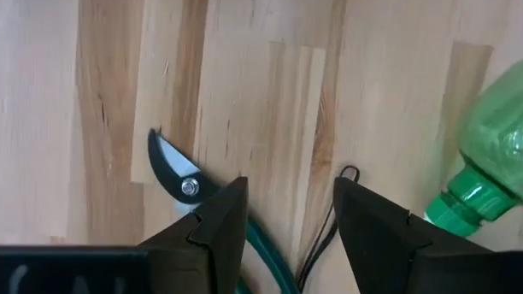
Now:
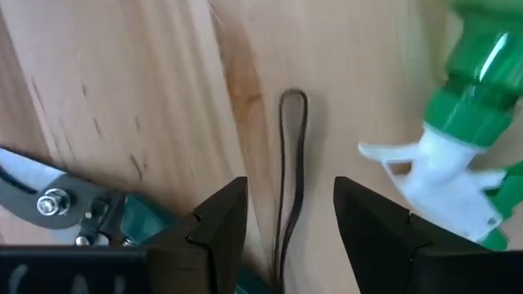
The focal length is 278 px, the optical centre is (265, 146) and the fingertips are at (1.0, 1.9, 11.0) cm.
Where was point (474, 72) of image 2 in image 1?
[462, 196]
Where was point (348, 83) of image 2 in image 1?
[386, 171]
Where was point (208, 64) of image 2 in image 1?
[306, 134]
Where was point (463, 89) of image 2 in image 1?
[453, 203]
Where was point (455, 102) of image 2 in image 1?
[445, 210]
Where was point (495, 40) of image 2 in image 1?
[476, 185]
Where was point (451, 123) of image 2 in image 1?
[440, 220]
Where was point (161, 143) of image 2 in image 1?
[260, 170]
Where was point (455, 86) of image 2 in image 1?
[448, 200]
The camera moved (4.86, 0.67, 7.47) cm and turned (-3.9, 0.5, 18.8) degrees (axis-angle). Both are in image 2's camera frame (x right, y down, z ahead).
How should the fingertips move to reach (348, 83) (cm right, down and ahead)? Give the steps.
Same point in image 1: (386, 171)
Lens distortion: small
Corrected for the turn = (386, 171) rotated by (3.9, -0.5, -18.8) degrees = (382, 113)
Shift in x = 382 - 348 = 34 px
Pixels from centre = 382 - 265 = 117 px
Depth = (focal length * move right - pixels from centre * move ahead) / shift = (278 * 4.86 - 117 * 7.47) / 34 = (1351.08 - 873.99) / 34 = 477.09 / 34 = 14.0 cm
Right of the camera = (x - centre x) * depth / focal length = (348 - 265) * 14.0 / 278 = 4.2 cm
Down from the camera = (y - centre y) * depth / focal length = (83 - 146) * 14.0 / 278 = -3.2 cm
From the fingertips = (right, down, depth) - fingertips = (4.2, -3.2, 14.0) - (1.0, 1.9, 11.0) = (3.2, -5.1, 3.0) cm
Between the fingers? no
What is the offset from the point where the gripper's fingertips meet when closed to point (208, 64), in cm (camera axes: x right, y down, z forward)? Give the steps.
Same point in image 1: (306, 134)
Lens distortion: small
Corrected for the turn = (306, 134) rotated by (3.9, -0.5, -18.8) degrees = (295, 103)
Shift in x = 295 - 208 = 87 px
Pixels from centre = 295 - 265 = 30 px
Depth = (focal length * move right - pixels from centre * move ahead) / shift = (278 * 4.86 - 30 * 7.47) / 87 = (1351.08 - 224.1) / 87 = 1126.98 / 87 = 13.0 cm
Right of the camera = (x - centre x) * depth / focal length = (208 - 265) * 13.0 / 278 = -2.7 cm
Down from the camera = (y - centre y) * depth / focal length = (64 - 146) * 13.0 / 278 = -3.8 cm
From the fingertips = (right, down, depth) - fingertips = (-2.7, -3.8, 13.0) - (1.0, 1.9, 11.0) = (-3.7, -5.7, 2.0) cm
Between the fingers? no
